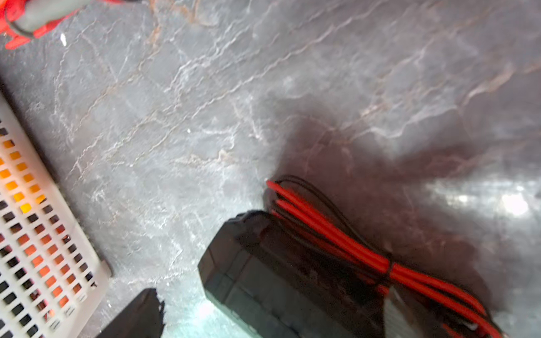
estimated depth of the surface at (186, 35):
0.137 m
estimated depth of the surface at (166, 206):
0.210 m
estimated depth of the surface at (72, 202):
0.283 m
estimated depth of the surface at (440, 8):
0.088 m
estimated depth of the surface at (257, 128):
0.142 m
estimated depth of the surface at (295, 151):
0.138 m
